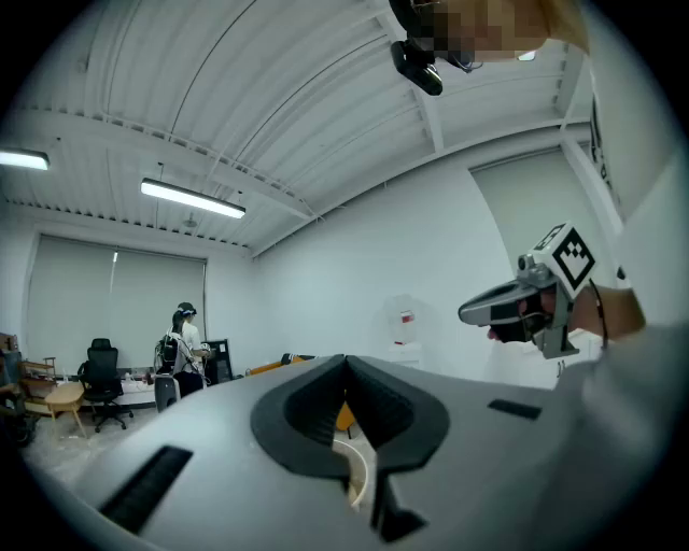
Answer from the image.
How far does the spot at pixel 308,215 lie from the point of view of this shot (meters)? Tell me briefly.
Somewhere near 2.40 m.
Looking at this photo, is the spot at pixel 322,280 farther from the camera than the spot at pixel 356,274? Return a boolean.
true
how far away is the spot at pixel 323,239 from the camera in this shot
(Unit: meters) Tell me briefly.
2.52 m or so.
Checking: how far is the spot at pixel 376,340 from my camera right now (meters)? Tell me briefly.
1.87 m.
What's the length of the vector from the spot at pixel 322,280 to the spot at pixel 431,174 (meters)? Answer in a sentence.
I get 2.06 m.
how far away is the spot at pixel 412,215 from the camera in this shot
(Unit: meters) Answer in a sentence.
It's roughly 1.77 m from the lens.
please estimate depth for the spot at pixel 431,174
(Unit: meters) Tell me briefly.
Depth: 1.67 m.
